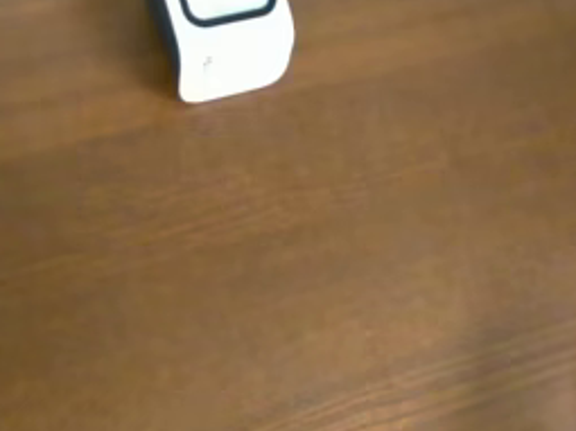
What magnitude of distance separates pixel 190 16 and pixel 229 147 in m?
0.10

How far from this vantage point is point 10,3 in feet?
1.84

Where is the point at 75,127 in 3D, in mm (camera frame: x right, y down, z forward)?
(-158, -65, 534)

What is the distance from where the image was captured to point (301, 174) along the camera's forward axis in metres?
0.57

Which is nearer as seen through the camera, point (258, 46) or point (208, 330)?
point (208, 330)

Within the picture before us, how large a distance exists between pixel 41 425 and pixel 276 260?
0.20 metres

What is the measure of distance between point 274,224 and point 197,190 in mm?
62

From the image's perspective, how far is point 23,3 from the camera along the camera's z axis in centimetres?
56.5

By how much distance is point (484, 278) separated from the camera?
56.9 cm

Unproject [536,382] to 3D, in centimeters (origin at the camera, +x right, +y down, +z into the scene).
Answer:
(17.8, 12.1, 54.5)

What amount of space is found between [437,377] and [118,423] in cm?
22.4

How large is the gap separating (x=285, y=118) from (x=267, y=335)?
17.7cm

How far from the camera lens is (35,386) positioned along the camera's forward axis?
0.45 meters

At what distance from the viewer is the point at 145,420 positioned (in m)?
0.46

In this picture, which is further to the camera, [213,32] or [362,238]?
[362,238]

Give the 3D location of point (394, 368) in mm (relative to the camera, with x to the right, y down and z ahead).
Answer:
(73, 108, 522)

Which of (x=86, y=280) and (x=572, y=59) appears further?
(x=572, y=59)

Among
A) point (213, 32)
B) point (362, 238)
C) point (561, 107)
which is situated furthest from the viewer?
point (561, 107)

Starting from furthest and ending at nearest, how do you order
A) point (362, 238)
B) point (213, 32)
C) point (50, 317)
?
point (362, 238), point (213, 32), point (50, 317)

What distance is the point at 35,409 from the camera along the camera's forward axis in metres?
0.45

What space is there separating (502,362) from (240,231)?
212 millimetres

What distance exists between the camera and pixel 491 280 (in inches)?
22.44

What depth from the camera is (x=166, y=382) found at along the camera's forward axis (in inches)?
18.78
